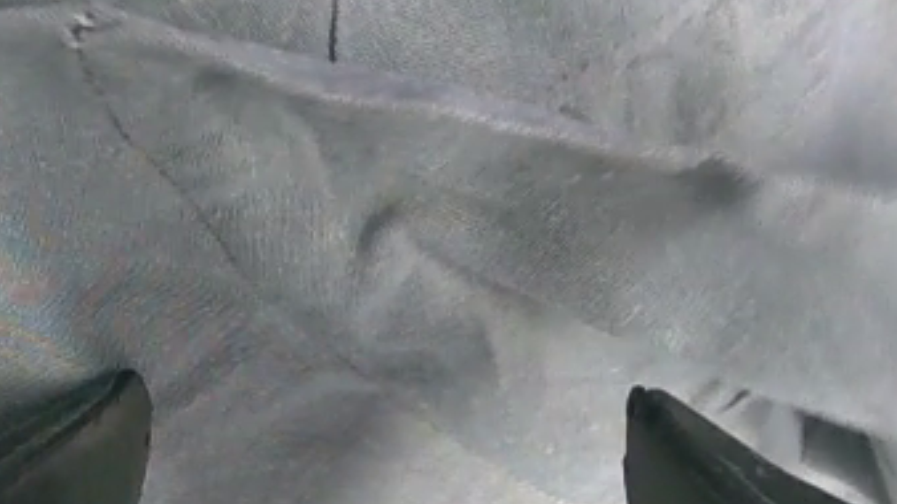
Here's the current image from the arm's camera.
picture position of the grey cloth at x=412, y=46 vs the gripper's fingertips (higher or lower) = higher
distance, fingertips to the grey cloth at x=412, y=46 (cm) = 5.1
